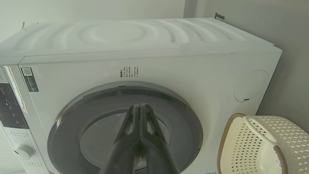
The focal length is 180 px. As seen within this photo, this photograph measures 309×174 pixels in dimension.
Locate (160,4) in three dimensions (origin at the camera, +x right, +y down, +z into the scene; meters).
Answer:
(0.031, -0.453, 1.012)

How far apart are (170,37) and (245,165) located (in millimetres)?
518

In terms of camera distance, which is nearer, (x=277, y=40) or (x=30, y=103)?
(x=30, y=103)

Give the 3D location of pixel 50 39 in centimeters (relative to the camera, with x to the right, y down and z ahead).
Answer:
(-28.8, -13.2, 48.5)

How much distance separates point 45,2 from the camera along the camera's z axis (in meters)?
0.873

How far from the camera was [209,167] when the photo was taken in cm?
77.6

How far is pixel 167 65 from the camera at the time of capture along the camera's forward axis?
46.8 cm

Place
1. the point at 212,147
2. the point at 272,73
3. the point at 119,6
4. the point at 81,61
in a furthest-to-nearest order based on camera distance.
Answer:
the point at 119,6
the point at 212,147
the point at 272,73
the point at 81,61

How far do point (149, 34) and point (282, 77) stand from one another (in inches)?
16.51

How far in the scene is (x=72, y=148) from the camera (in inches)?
19.43

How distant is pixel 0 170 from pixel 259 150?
1.716m

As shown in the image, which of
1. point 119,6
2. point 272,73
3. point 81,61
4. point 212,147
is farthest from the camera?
point 119,6

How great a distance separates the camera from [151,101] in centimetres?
46.1

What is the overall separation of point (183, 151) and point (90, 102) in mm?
367

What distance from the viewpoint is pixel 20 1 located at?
2.778 ft

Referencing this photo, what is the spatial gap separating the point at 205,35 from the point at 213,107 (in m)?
0.219

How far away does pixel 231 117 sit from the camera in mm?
599

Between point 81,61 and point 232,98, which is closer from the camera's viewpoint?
point 81,61

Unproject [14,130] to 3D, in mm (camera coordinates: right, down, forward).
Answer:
(-389, 122, 479)

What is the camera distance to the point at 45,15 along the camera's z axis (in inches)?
35.56

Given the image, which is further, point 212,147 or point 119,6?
point 119,6

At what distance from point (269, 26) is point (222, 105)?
0.301 metres

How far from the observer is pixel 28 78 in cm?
40.1
